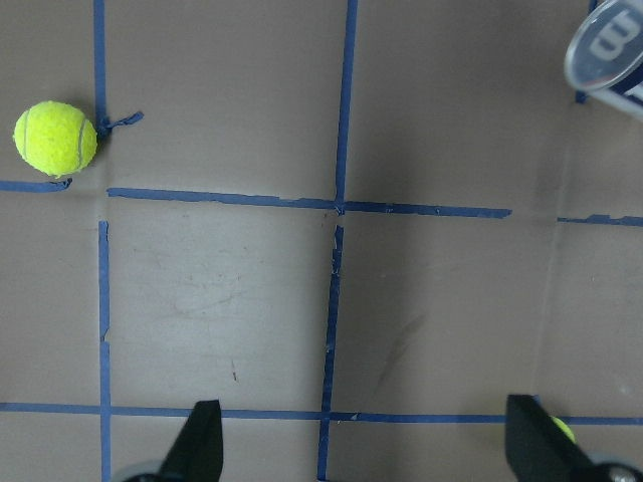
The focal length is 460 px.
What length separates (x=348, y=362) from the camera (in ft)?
1.688

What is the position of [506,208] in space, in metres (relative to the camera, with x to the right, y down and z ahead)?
(0.193, -0.034, 0.496)

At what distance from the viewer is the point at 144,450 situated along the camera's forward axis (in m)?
0.517

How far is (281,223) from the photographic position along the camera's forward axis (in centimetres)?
48.3

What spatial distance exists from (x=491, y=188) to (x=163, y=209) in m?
0.342

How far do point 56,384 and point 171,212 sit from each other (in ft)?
0.743

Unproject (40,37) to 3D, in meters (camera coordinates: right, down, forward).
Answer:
(-0.270, -0.192, 0.438)

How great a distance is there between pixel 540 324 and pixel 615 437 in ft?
0.588

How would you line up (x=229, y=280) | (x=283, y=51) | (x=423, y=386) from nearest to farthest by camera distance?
(x=283, y=51) < (x=229, y=280) < (x=423, y=386)

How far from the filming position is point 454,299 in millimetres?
510

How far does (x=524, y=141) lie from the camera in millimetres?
485

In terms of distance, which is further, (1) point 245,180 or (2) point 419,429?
(2) point 419,429

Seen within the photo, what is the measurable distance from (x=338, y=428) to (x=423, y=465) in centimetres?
11.3

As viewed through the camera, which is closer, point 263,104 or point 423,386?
point 263,104

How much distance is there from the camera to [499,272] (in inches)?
19.98

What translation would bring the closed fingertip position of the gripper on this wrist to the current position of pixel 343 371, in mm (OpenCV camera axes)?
(7, 87, 355)

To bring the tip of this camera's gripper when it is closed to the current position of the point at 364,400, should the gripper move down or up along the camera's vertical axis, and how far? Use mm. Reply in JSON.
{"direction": "down", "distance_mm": 122}

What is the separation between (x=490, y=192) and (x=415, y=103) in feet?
0.403

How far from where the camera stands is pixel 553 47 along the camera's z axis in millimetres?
470

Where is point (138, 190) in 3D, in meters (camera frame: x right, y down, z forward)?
(-0.189, -0.050, 0.468)

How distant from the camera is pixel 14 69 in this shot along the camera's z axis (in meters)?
0.441

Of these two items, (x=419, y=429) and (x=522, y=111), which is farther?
(x=419, y=429)

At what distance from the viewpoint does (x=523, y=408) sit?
0.135 meters

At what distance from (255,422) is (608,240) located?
43.9cm

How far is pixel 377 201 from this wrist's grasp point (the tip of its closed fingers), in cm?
34.2

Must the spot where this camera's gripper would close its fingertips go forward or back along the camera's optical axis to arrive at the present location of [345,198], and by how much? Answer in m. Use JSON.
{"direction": "forward", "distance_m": 0.323}

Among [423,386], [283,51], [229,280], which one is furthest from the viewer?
[423,386]
